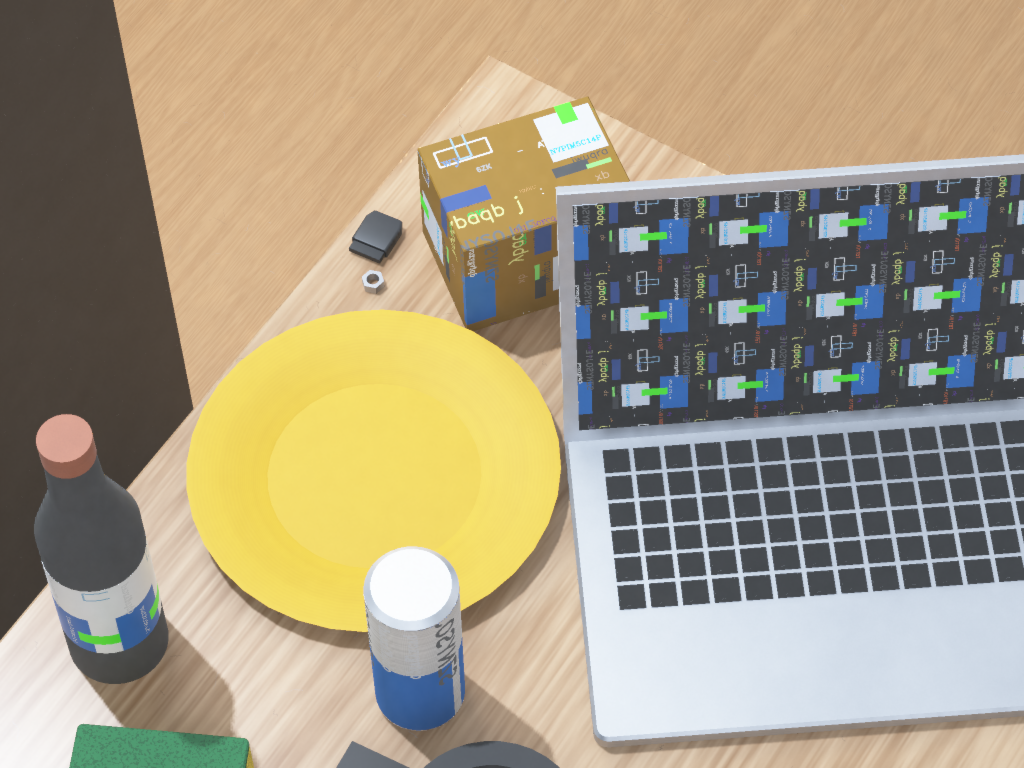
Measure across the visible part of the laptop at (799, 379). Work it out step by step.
Real size ≈ 32.6 cm
Edge pixels: (785, 171), (823, 730)
Size in the image = √((823 − 785)² + (730 − 171)²) = 560 px
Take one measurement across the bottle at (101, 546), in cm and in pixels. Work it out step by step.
Real size ≈ 5.8 cm
Edge pixels: (42, 561), (145, 536)
Size in the image = √((145 − 42)² + (561 − 536)²) = 106 px
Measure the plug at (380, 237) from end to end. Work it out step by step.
Real size ≈ 2.6 cm
Edge pixels: (358, 228), (394, 243)
Size in the image = √((394 − 358)² + (243 − 228)²) = 39 px
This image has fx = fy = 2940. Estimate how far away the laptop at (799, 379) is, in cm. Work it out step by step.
Distance = focal length × real size / size in the image = 2940 × 32.6 / 560 = 171.2 cm
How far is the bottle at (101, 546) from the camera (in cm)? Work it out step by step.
Distance = focal length × real size / size in the image = 2940 × 5.8 / 106 = 160.9 cm
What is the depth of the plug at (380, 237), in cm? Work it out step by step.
Distance = focal length × real size / size in the image = 2940 × 2.6 / 39 = 196.0 cm
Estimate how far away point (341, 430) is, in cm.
183.2
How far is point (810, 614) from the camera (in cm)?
175.0
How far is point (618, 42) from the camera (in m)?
3.114
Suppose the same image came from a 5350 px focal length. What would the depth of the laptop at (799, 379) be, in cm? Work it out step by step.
Distance = focal length × real size / size in the image = 5350 × 32.6 / 560 = 311.4 cm
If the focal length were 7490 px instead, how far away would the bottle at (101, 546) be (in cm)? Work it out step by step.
Distance = focal length × real size / size in the image = 7490 × 5.8 / 106 = 409.8 cm
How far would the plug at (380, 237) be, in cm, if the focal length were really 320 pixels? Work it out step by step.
Distance = focal length × real size / size in the image = 320 × 2.6 / 39 = 21.3 cm
